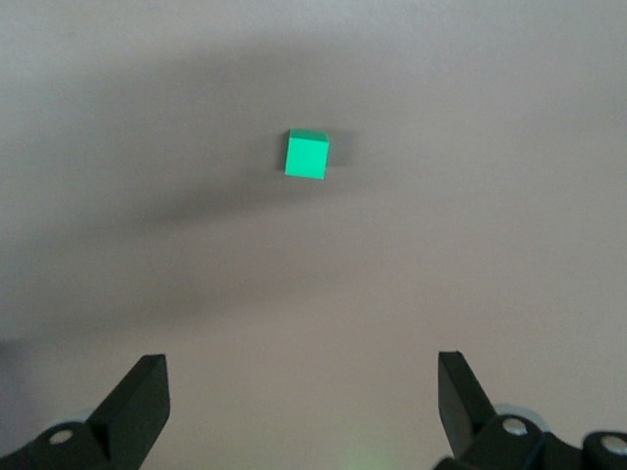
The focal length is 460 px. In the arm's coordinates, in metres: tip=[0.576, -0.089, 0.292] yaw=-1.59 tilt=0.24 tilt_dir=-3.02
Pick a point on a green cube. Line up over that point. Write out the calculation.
Green cube: at (309, 146)
Where the gripper would land: (308, 153)
Error right in the image ≈ 0.001 m
Error up in the image ≈ 0.006 m
Image right, in the arm's axes = (cos(yaw), sin(yaw)) = (cos(-1.59), sin(-1.59)) = (-0.019, -1.000)
Image up, in the arm's axes = (-sin(yaw), cos(yaw)) = (1.000, -0.019)
Move = error right × image right + error up × image up = 0.001 × (-0.019, -1.000) + 0.006 × (1.000, -0.019) = (0.006, -0.001) m
Target = tip + move = (0.576, -0.089) + (0.006, -0.001) = (0.582, -0.090) m
Length of the move = √(0.006² + (-0.001)²) = 0.006 m
Lined up before moving (within 0.02 m)? 0.006 < 0.02, so yes
